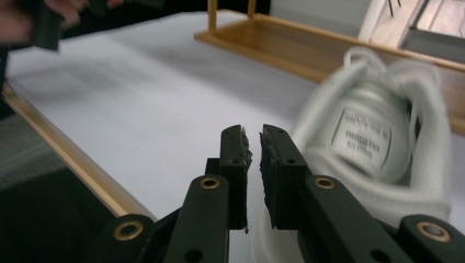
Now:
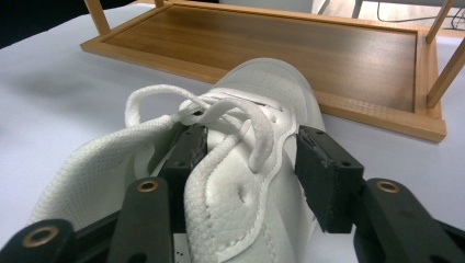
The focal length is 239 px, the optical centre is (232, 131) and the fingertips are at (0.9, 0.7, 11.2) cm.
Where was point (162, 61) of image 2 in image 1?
[266, 57]
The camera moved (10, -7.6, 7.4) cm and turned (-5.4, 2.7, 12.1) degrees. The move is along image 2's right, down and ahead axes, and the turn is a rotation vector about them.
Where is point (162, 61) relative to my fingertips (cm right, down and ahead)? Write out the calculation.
Same point in image 1: (266, 57)
Lens distortion: small
Corrected for the turn = (266, 57) rotated by (5.4, -2.7, -12.1) degrees = (237, 27)
Shift in x = 237 - 162 = 75 px
Pixels from centre = 237 - 232 = 5 px
Depth = (focal length * move right - pixels from centre * move ahead) / shift = (239 * 10 - 5 * 7.4) / 75 = (2390 - 37) / 75 = 2353 / 75 = 31.4 cm
Right of the camera = (x - centre x) * depth / focal length = (162 - 232) * 31.4 / 239 = -9.2 cm
Down from the camera = (y - centre y) * depth / focal length = (61 - 131) * 31.4 / 239 = -9.2 cm
Offset = (right, down, depth) - fingertips = (-9.2, -9.2, 31.4) - (0.9, 0.7, 11.2) = (-10.1, -9.9, 20.2) cm
Would closing now pinch that exact spot? no
